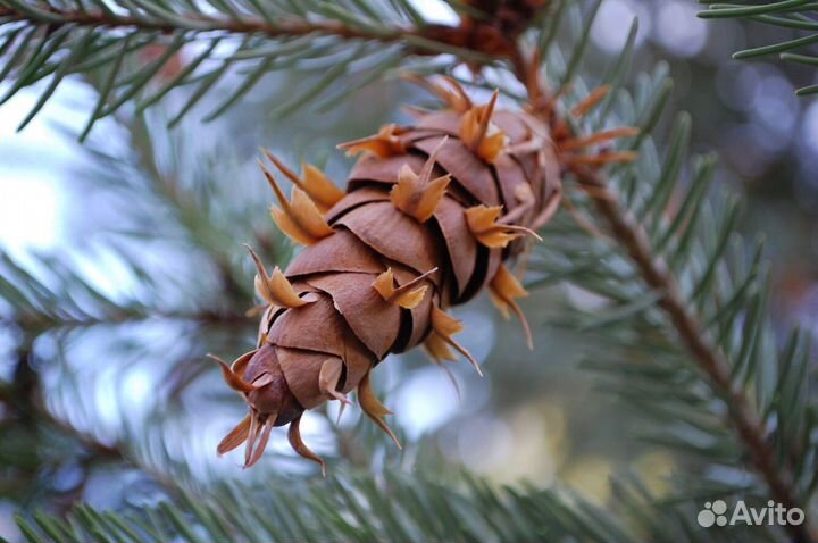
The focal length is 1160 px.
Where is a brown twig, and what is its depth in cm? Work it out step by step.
Position in the image: (683, 323)
Endpoints: (516, 53), (816, 537)
Apparent size = sqrt((816 - 516)^2 + (537 - 53)^2) = 569 px
Real size ≈ 9.1 cm
Depth = focal length * real size / apparent size = 1160 * 9.1 / 569 = 18.6 cm
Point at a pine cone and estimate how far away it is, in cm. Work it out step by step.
Position in the image: (392, 260)
Endpoints: (218, 451), (525, 114)
Apparent size = sqrt((525 - 218)^2 + (451 - 114)^2) = 456 px
Real size ≈ 5.5 cm
Depth = focal length * real size / apparent size = 1160 * 5.5 / 456 = 14.0 cm
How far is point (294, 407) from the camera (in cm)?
13.1
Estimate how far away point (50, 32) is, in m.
0.153
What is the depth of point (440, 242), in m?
0.142
